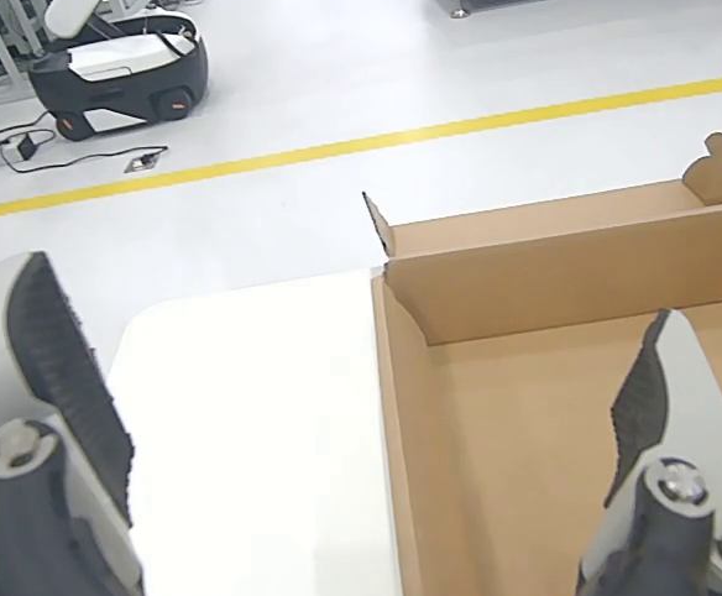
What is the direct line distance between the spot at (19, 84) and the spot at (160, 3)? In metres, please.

1.131 metres

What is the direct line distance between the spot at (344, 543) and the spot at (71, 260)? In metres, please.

1.766 metres

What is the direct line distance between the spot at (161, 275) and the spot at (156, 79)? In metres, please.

1.060 metres

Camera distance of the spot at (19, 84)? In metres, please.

3.035 metres

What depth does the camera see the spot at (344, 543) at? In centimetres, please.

33.0 centimetres

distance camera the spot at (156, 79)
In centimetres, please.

233.1 centimetres

